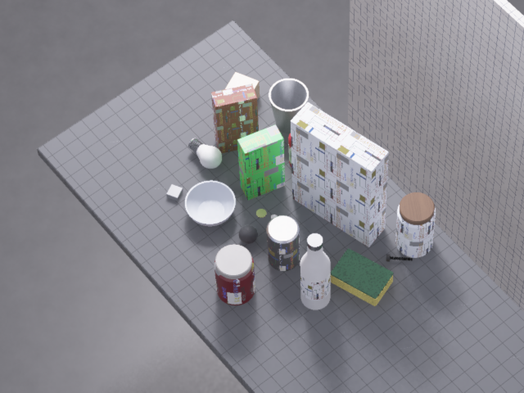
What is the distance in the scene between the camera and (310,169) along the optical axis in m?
3.919

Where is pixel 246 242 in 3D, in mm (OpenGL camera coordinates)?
(-31, -96, -3998)

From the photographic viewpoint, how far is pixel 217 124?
403.8 cm

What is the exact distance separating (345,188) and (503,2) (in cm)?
54.3

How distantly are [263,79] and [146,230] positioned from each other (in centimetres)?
45.2

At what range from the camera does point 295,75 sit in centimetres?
533.3

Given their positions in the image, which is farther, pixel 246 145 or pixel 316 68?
pixel 316 68

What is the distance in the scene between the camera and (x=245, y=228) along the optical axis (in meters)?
3.993

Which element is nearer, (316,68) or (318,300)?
(318,300)

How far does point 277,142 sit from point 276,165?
85 millimetres

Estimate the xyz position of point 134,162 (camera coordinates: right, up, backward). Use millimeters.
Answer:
(-273, 73, -4132)

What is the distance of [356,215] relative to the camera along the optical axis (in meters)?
3.936

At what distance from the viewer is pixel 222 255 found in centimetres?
386.3

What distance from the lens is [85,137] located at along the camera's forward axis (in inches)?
164.18

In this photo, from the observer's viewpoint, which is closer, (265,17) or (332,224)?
(332,224)

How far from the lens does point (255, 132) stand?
4.099 metres

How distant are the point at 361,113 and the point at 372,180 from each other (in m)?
1.202
